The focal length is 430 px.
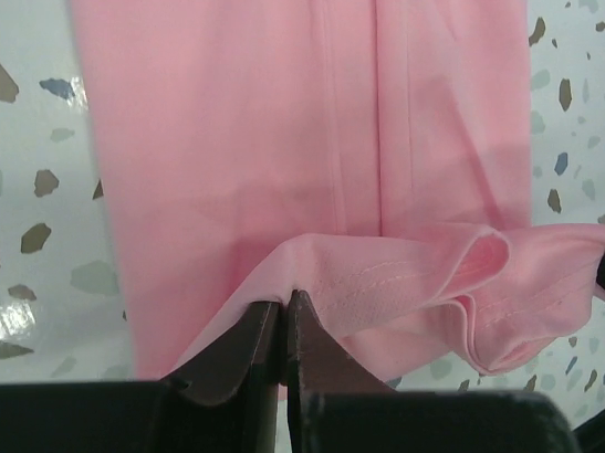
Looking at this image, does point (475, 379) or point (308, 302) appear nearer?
point (308, 302)

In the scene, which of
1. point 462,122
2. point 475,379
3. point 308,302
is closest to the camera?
point 308,302

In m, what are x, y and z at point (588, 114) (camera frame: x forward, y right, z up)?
(0.292, 0.198, 0.078)

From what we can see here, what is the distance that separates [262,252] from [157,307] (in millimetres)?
53

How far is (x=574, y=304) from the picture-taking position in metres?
0.165

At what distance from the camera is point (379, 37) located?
0.699ft

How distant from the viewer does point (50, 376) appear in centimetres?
18.4

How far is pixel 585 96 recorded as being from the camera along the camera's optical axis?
28.7 centimetres

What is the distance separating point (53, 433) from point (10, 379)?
0.186 m

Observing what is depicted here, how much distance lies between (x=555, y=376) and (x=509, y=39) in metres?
0.249

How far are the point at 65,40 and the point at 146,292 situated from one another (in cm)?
10.6

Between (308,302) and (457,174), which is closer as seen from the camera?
(308,302)

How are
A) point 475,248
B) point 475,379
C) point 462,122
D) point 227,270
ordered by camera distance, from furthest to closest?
point 475,379 → point 462,122 → point 227,270 → point 475,248

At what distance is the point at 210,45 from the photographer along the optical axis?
183 millimetres

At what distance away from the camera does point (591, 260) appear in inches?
6.76

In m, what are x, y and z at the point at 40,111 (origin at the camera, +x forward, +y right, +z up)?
(0.167, -0.102, 0.045)

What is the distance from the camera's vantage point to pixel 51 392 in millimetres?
33

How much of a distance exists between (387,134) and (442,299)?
9.6cm

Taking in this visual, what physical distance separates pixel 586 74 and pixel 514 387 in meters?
0.223

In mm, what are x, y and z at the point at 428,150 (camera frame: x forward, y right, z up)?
(233, 69, 41)

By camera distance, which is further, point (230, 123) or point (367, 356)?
point (367, 356)

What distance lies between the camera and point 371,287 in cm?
15.9

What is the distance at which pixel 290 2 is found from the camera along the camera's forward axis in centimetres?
19.5
